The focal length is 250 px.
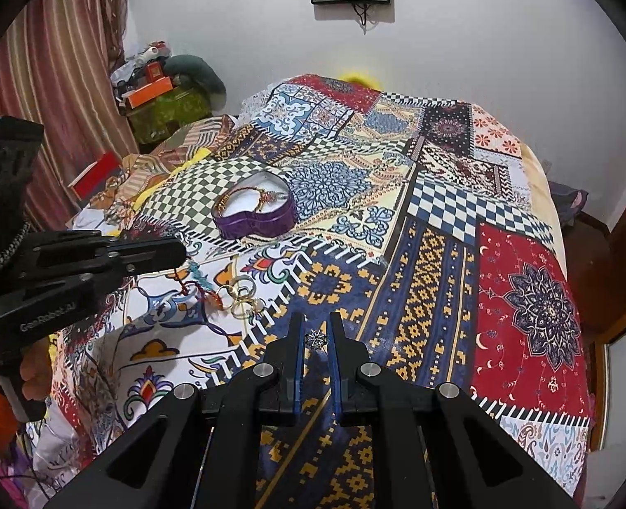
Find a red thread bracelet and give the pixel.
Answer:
[216,300]

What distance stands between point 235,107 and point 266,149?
1354 mm

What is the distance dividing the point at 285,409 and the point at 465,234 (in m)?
0.25

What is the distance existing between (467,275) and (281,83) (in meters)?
0.66

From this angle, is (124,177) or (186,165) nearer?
(186,165)

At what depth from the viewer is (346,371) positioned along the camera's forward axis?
7.9 centimetres

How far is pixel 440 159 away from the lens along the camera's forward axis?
0.38 metres

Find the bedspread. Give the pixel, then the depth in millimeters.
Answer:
(422, 253), 220 millimeters

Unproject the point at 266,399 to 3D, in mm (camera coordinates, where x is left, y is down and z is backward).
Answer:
(14, 43, -67)

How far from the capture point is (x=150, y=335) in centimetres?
16.1

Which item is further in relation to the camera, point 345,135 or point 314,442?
point 345,135

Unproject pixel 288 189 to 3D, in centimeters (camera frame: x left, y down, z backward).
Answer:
(2.8, -7.5, -28.7)

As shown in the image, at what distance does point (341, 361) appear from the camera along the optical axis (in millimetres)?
83

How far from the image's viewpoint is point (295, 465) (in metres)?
0.09

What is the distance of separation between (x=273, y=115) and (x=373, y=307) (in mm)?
518

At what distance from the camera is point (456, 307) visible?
17.9 centimetres

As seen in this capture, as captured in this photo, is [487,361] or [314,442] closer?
[314,442]

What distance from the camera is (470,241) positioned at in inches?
9.10

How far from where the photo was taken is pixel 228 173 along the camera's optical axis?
0.39m
